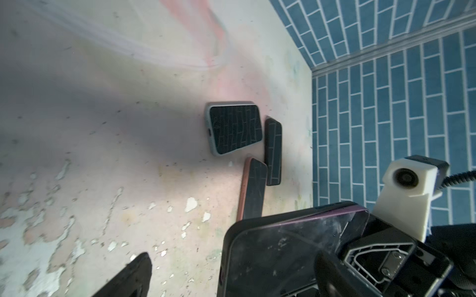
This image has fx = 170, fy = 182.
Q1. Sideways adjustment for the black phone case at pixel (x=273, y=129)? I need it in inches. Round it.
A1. 4 inches to the right, roughly.

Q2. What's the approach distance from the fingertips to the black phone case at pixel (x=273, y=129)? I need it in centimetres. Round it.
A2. 33 centimetres along the approach axis.

